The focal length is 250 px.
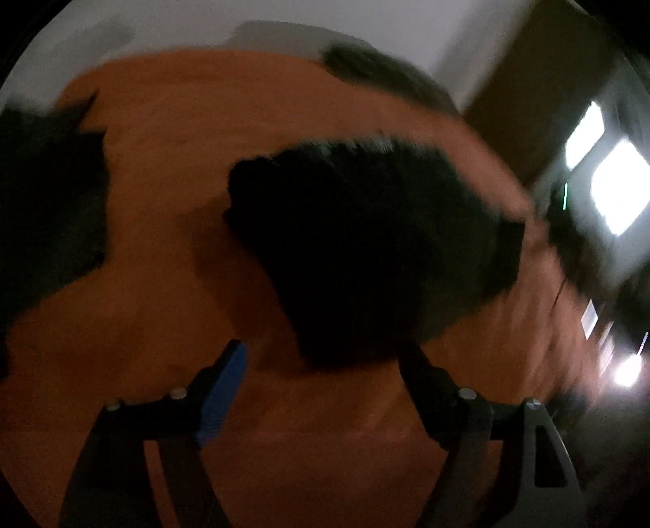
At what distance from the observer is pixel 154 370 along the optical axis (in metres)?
0.154

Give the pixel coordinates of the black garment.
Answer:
(365,260)

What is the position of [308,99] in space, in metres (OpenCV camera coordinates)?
(-0.026, -0.313, 0.374)

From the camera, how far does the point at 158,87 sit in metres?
0.300

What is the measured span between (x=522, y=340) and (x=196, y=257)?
46.2 cm

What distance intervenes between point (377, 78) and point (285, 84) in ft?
0.846

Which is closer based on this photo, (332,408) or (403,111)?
(332,408)

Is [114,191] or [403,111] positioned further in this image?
[403,111]

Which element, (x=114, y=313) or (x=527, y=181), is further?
(x=527, y=181)

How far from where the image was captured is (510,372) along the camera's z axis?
0.845 ft

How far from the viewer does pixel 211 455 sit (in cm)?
13.8

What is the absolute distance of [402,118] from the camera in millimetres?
454

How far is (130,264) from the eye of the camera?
0.599 ft

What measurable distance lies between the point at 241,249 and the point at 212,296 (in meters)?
0.051

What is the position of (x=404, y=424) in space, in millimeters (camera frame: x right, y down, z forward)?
(77, 142, 194)

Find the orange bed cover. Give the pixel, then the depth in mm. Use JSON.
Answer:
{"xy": [170, 171], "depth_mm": 229}

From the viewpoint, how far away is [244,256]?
21.6 cm

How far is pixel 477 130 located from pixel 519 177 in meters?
0.358

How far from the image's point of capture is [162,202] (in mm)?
213
